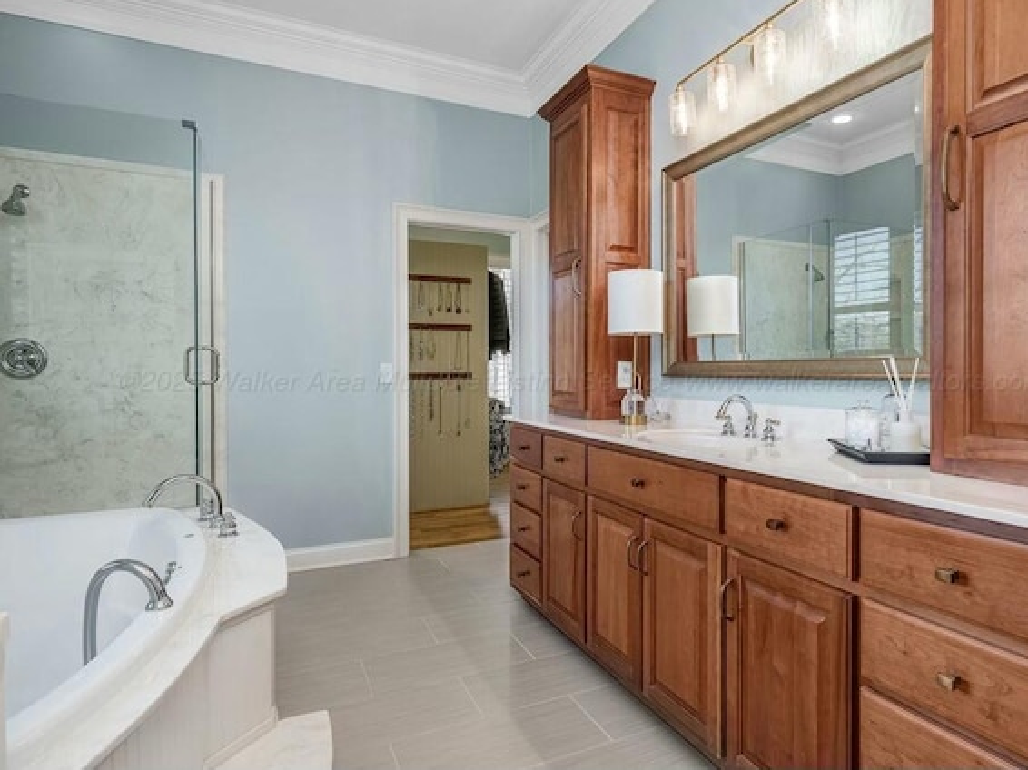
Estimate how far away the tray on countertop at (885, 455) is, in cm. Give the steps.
Edges: (834, 448), (929, 462)
Physical span ≈ 22.2 cm
Apparent span = √((929 - 834)² + (462 - 448)²) = 96 px
Focal length ≈ 630 px
Depth = focal length · physical span / apparent span = 630 · 22.2 / 96 = 145.7 cm
